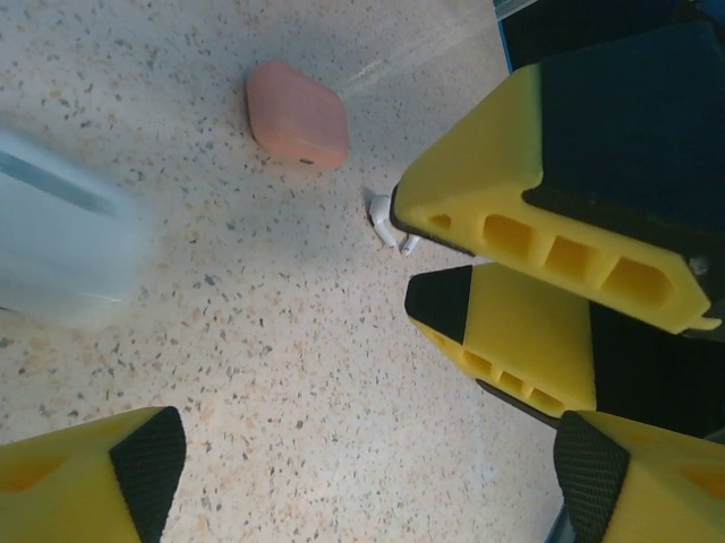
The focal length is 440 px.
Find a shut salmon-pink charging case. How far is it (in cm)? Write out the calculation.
Position in the image: (297, 117)
Edge pixels: (246, 89), (348, 150)
Apparent size = sqrt((348 - 246)^2 + (150 - 89)^2) = 119 px
Physical size: about 5.8 cm
Depth = focal length * physical size / apparent size = 440 * 5.8 / 119 = 21.4 cm
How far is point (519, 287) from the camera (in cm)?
14.1
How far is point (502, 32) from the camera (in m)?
0.73
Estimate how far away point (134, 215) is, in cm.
15.2
